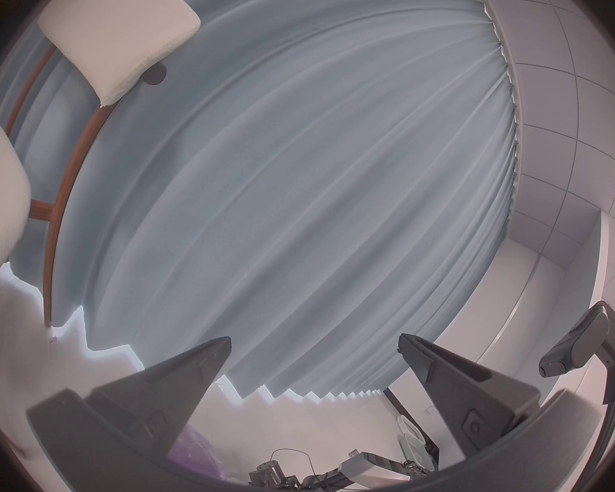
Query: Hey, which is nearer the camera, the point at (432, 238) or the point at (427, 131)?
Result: The point at (427, 131)
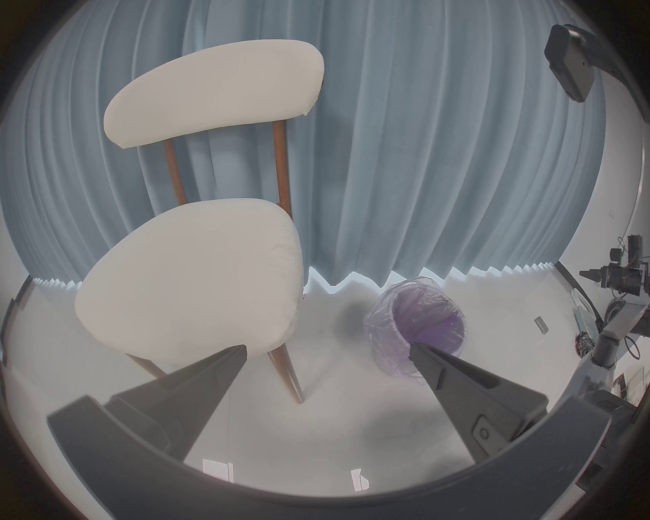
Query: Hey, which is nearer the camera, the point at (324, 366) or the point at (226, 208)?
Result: The point at (226, 208)
